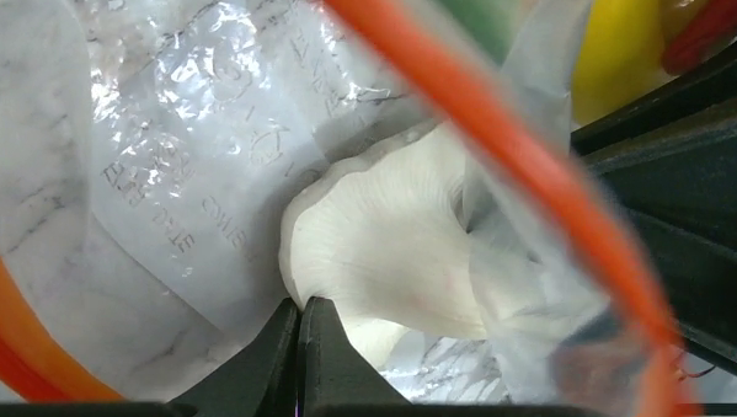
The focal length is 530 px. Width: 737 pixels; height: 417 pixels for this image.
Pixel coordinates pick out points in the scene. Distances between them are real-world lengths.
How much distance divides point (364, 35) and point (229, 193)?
5.3cm

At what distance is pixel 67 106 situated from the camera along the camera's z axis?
9.9 centimetres

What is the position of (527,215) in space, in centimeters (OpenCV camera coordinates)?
(4.4, 0.2, 15.3)

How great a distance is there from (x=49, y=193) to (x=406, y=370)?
5.93 inches

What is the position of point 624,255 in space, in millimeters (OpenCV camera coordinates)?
(67, 13, 144)

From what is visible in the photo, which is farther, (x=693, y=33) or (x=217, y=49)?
(x=693, y=33)

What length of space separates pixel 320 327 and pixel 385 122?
0.07m

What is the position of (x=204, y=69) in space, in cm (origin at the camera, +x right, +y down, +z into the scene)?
(-3.5, -3.0, 11.4)

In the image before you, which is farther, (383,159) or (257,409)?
(383,159)

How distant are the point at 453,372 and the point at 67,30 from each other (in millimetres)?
198

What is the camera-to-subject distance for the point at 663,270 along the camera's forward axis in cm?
14.3

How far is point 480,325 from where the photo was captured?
168mm

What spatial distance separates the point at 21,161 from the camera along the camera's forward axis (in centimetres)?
9.6

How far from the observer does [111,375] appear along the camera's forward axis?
0.409ft

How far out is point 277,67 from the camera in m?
0.13

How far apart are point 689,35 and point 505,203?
9.1cm

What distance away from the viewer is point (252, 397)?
0.08 meters

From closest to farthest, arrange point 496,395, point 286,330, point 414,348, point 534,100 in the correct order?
point 286,330
point 534,100
point 414,348
point 496,395

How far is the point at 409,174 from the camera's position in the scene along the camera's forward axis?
15.1cm

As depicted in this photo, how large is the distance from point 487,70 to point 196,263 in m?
0.10

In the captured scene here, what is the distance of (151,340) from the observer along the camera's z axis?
129mm

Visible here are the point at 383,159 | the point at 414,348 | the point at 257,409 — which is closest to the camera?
the point at 257,409

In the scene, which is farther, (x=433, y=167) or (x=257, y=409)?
(x=433, y=167)
